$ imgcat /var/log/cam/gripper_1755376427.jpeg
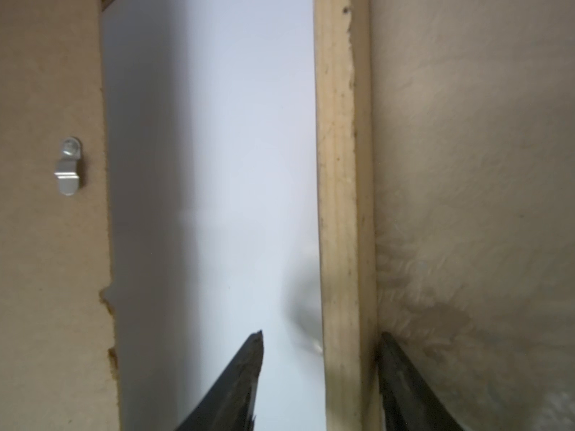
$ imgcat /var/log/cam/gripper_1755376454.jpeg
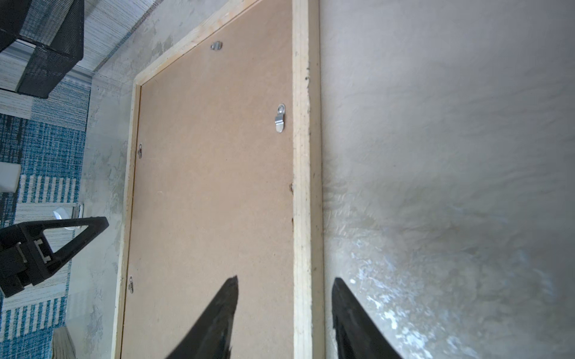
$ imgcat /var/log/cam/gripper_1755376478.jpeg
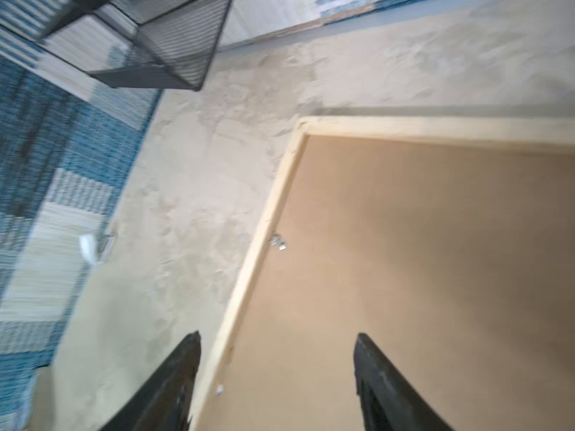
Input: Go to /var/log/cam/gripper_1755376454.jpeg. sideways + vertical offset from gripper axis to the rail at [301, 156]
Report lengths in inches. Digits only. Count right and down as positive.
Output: [+0.6, -1.1]
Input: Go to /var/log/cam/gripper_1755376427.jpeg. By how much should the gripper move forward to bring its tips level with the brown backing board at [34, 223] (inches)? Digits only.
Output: 0.8
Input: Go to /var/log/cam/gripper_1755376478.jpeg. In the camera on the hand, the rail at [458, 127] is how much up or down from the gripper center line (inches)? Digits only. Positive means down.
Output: -2.4
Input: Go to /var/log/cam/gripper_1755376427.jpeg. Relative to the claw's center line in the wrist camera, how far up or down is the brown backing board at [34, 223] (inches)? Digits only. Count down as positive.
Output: -1.7
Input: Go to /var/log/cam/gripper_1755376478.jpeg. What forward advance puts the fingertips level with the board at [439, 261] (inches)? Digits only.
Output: 2.5
